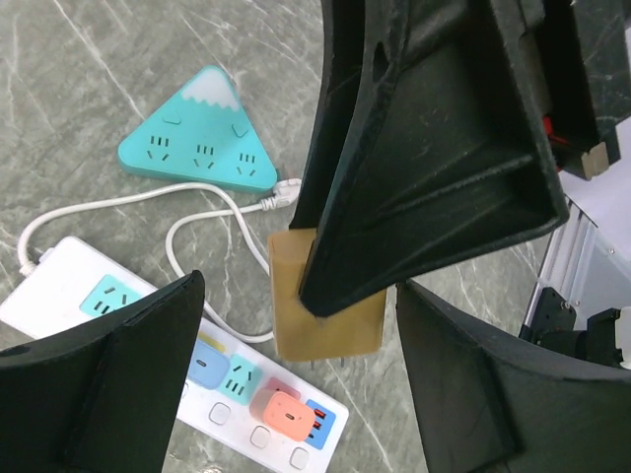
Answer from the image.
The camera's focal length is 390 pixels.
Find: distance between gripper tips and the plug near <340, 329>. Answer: ~0.9 in
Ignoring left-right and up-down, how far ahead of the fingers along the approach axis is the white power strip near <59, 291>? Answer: ~2.9 in
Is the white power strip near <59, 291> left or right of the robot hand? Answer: Left
